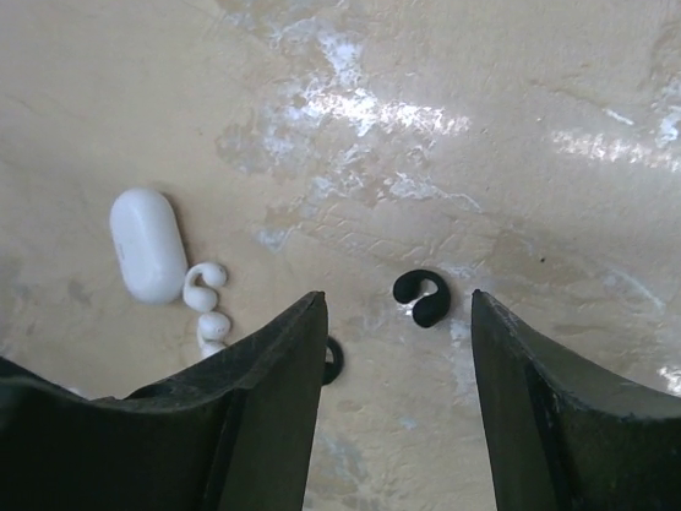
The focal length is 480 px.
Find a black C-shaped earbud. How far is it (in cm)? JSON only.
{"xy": [425, 302], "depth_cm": 22.0}
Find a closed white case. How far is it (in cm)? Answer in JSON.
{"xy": [148, 245], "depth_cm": 25.9}
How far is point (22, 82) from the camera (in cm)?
32.7
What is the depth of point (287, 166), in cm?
24.9
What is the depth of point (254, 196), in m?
0.258
